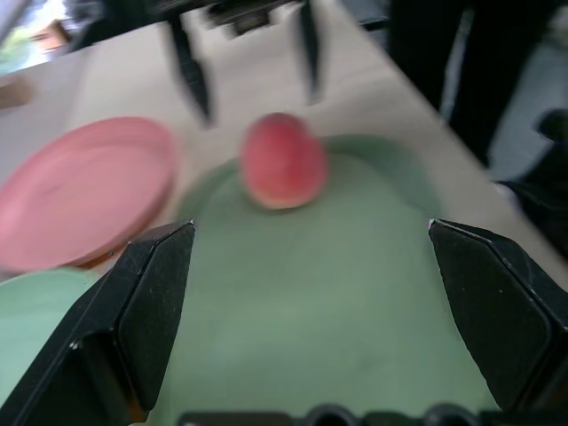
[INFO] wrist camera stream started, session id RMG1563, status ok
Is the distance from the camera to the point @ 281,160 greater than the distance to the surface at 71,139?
no
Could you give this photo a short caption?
Robot gripper above colorful plates
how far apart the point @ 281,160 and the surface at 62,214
roughly 0.224 m
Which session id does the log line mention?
RMG1563
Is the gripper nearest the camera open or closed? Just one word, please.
Open
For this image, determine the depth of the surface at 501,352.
roughly 0.071 m
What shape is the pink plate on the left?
Round
